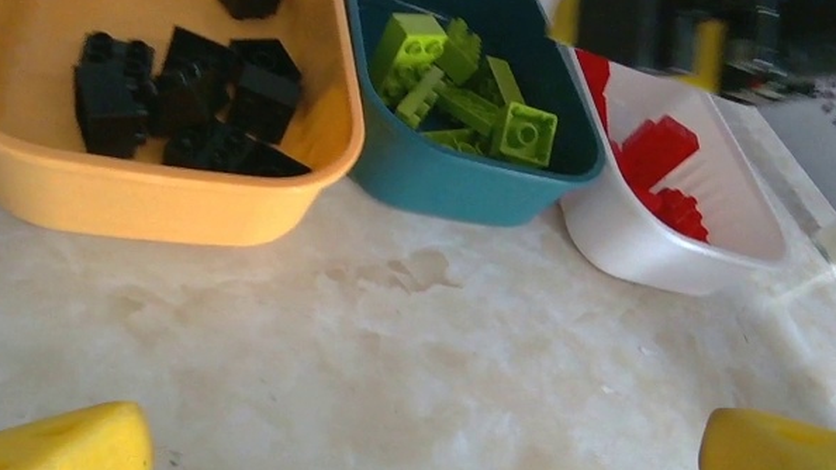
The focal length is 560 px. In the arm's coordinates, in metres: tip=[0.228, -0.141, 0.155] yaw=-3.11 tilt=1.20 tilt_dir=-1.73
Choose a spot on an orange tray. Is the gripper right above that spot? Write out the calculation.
Orange tray: at (151, 206)
Spot straight below the gripper: below the image
Gap right in the image ≈ -0.067 m
Gap up in the image ≈ 0.108 m
Image right, in the arm's axes = (cos(yaw), sin(yaw)) = (cos(-3.11), sin(-3.11)) = (-1.000, -0.032)
Image up, in the arm's axes = (-sin(yaw), cos(yaw)) = (0.032, -1.000)
Move = gap right × image right + gap up × image up = -0.067 × (-1.000, -0.032) + 0.108 × (0.032, -1.000) = (0.070, -0.106) m
Goal = tip + move = (0.228, -0.141) + (0.070, -0.106) = (0.298, -0.247) m
Length of the move = √(0.070² + (-0.106)²) = 0.127 m
Lined up (within 0.02 m)? 0.127 ≥ 0.02, so no
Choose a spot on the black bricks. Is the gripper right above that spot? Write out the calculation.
Black bricks: at (190, 87)
Spot straight below the gripper: below the image
Gap right in the image ≈ -0.072 m
Gap up in the image ≈ 0.180 m
Image right, in the arm's axes = (cos(yaw), sin(yaw)) = (cos(-3.11), sin(-3.11)) = (-1.000, -0.032)
Image up, in the arm's axes = (-sin(yaw), cos(yaw)) = (0.032, -1.000)
Move = gap right × image right + gap up × image up = -0.072 × (-1.000, -0.032) + 0.180 × (0.032, -1.000) = (0.078, -0.178) m
Goal = tip + move = (0.228, -0.141) + (0.078, -0.178) = (0.306, -0.319) m
Length of the move = √(0.078² + (-0.178)²) = 0.194 m
Lined up (within 0.02 m)? 0.194 ≥ 0.02, so no
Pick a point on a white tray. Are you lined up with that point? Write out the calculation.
White tray: at (741, 228)
Spot straight below the gripper: below the image
Gap right in the image ≈ 0.316 m
Gap up in the image ≈ 0.241 m
Image right, in the arm's axes = (cos(yaw), sin(yaw)) = (cos(-3.11), sin(-3.11)) = (-1.000, -0.032)
Image up, in the arm's axes = (-sin(yaw), cos(yaw)) = (0.032, -1.000)
Move = gap right × image right + gap up × image up = 0.316 × (-1.000, -0.032) + 0.241 × (0.032, -1.000) = (-0.308, -0.251) m
Goal = tip + move = (0.228, -0.141) + (-0.308, -0.251) = (-0.080, -0.392) m
Length of the move = √((-0.308)² + (-0.251)²) = 0.397 m
Lined up (within 0.02 m)? 0.397 ≥ 0.02, so no
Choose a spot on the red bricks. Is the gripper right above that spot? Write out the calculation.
Red bricks: at (662, 173)
Spot straight below the gripper: below the image
Gap right in the image ≈ 0.255 m
Gap up in the image ≈ 0.279 m
Image right, in the arm's axes = (cos(yaw), sin(yaw)) = (cos(-3.11), sin(-3.11)) = (-1.000, -0.032)
Image up, in the arm's axes = (-sin(yaw), cos(yaw)) = (0.032, -1.000)
Move = gap right × image right + gap up × image up = 0.255 × (-1.000, -0.032) + 0.279 × (0.032, -1.000) = (-0.246, -0.287) m
Goal = tip + move = (0.228, -0.141) + (-0.246, -0.287) = (-0.018, -0.428) m
Length of the move = √((-0.246)² + (-0.287)²) = 0.378 m
Lined up (within 0.02 m)? 0.378 ≥ 0.02, so no
